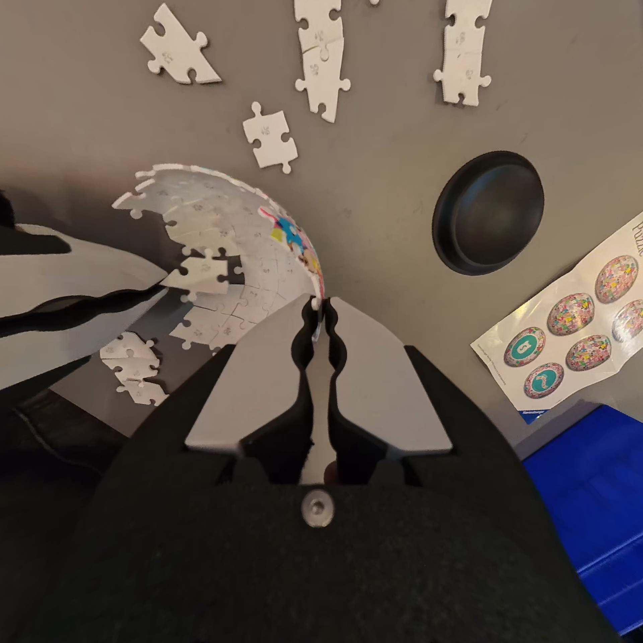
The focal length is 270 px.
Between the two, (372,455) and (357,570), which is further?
(372,455)

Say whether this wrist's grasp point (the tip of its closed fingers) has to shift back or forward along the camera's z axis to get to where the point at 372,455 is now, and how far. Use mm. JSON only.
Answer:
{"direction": "back", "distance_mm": 76}

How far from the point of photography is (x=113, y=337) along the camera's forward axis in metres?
0.149

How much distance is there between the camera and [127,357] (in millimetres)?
217

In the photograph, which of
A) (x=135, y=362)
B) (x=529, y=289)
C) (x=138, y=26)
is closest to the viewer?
(x=138, y=26)

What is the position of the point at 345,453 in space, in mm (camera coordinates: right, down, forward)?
(6, 36, 74)

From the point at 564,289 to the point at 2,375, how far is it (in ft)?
1.273

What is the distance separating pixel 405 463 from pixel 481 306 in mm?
229

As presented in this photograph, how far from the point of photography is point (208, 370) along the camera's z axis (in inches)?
3.28

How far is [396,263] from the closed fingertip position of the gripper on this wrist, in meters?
0.106

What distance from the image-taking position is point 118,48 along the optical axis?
0.495ft

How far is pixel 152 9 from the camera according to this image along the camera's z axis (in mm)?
147

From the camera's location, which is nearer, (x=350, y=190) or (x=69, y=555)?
(x=69, y=555)

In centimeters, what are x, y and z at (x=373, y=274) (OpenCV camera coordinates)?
(4.3, -3.8, 22.2)

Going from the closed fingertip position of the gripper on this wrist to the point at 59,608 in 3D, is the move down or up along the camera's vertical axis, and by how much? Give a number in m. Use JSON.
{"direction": "down", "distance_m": 0.053}

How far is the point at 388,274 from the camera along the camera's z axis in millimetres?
223

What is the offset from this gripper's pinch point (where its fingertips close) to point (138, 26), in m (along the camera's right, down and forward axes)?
(-0.100, -0.152, 0.006)

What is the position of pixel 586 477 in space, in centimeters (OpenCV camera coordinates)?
(28.0, 16.5, 28.5)

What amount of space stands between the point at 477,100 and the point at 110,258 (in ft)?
0.811

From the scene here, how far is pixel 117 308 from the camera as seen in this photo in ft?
0.479

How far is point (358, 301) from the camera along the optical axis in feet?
0.752

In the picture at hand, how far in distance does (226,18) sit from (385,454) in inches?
9.11

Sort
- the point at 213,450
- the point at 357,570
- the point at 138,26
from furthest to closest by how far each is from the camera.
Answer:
the point at 138,26
the point at 213,450
the point at 357,570

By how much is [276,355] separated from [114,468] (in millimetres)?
48

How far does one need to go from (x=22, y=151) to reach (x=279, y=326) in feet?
0.665

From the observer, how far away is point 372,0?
0.155 m

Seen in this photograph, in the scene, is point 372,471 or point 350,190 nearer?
point 372,471
